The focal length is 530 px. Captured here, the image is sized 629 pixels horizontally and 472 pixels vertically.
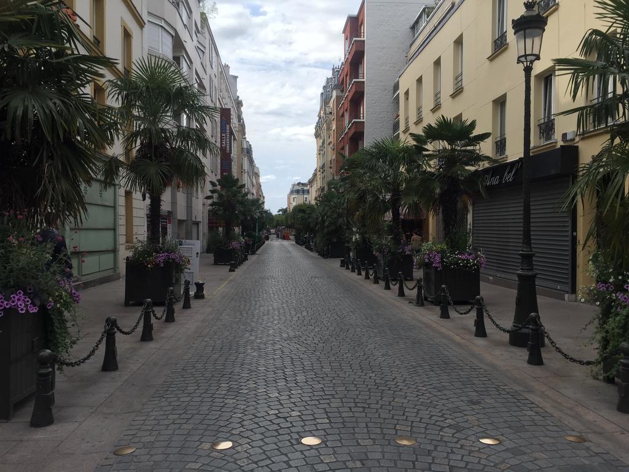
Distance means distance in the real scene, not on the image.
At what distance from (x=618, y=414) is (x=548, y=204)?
9.85 metres

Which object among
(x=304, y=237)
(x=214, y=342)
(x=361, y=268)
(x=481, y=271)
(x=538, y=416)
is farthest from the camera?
(x=304, y=237)

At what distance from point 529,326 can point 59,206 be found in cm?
594

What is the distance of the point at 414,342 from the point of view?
8.36m

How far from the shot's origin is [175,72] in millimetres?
12094

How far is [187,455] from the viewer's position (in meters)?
4.02

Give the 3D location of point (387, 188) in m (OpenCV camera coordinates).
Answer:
(2.48, -1.62, 17.95)

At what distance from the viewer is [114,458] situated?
4008mm

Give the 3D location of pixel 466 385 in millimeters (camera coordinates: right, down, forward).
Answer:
(1729, 1694, 5988)

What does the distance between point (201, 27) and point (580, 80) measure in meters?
37.9

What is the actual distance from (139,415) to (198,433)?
841 mm

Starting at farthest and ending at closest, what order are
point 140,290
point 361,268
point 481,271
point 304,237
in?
point 304,237 > point 361,268 > point 481,271 > point 140,290

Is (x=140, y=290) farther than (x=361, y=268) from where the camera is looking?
No

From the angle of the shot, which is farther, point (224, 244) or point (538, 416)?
point (224, 244)

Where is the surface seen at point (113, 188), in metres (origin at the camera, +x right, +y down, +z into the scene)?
(-6.89, -1.64, 18.09)

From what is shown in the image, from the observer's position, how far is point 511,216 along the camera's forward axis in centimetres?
1623

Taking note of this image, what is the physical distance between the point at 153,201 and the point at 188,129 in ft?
6.13

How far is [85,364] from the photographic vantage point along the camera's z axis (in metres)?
6.80

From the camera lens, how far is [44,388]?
15.0ft

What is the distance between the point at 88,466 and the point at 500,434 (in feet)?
10.8

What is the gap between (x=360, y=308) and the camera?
12.1 m

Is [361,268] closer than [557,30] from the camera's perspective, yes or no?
No

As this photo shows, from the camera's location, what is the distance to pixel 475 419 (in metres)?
4.83
